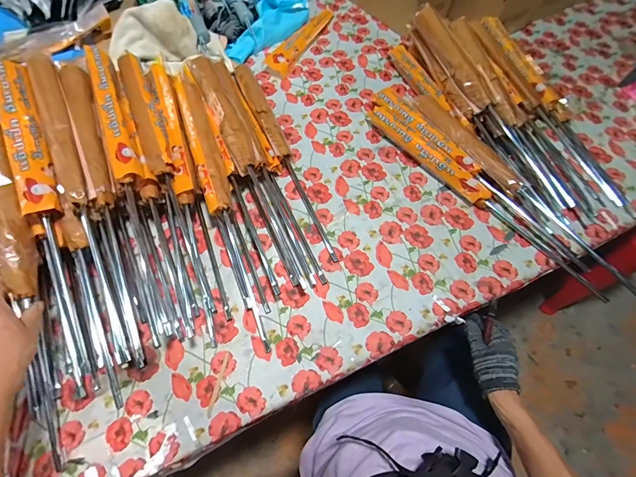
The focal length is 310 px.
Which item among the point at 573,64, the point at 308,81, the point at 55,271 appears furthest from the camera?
the point at 573,64

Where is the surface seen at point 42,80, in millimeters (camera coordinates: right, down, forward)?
(-506, -291, 560)

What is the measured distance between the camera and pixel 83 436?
0.461 meters

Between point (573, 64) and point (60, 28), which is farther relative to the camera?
point (573, 64)

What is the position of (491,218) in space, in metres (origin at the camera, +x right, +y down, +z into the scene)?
(0.360, -0.042, 0.641)

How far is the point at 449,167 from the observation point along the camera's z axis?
0.650 meters

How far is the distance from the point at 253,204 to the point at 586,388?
1517mm

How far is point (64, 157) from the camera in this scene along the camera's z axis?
0.520 meters

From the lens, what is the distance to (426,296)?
562 mm

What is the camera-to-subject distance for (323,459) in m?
0.527

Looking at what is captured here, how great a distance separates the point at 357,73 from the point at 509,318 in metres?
1.188

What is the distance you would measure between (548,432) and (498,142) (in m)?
1.121

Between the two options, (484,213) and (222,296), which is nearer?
(222,296)

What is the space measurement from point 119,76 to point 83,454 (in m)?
0.674

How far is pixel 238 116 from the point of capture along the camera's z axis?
63.4 cm

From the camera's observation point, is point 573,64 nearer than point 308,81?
No

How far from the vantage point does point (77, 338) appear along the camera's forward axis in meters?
0.499

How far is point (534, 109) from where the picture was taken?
2.395 feet

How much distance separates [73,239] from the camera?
0.520 meters

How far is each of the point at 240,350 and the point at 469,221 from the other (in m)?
0.501

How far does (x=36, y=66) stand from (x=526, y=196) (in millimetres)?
979

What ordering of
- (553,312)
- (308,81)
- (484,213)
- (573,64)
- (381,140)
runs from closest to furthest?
(484,213)
(381,140)
(308,81)
(573,64)
(553,312)

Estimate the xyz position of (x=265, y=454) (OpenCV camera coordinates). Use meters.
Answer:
(-0.188, 0.769, 1.127)
